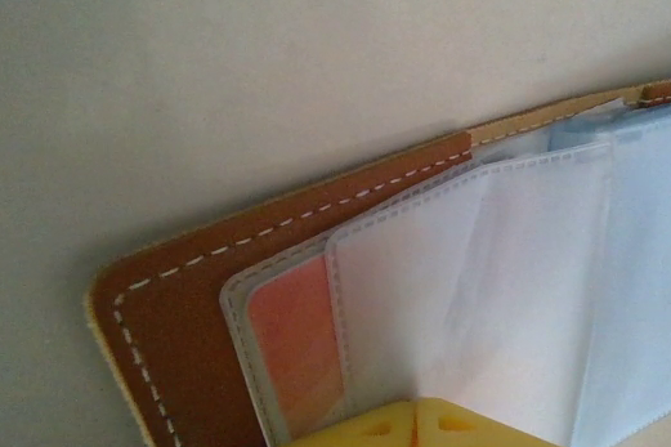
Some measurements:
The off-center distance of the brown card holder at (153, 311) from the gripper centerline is 3.0 centimetres left.
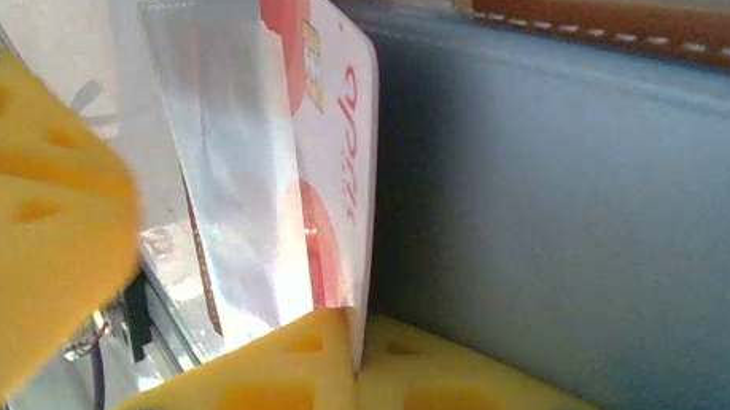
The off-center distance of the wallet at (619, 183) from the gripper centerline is 2.4 centimetres right.
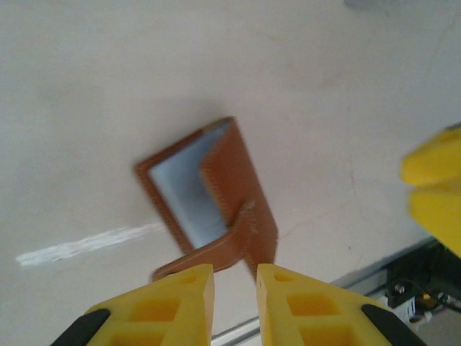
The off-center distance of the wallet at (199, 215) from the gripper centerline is 2.6 centimetres left.
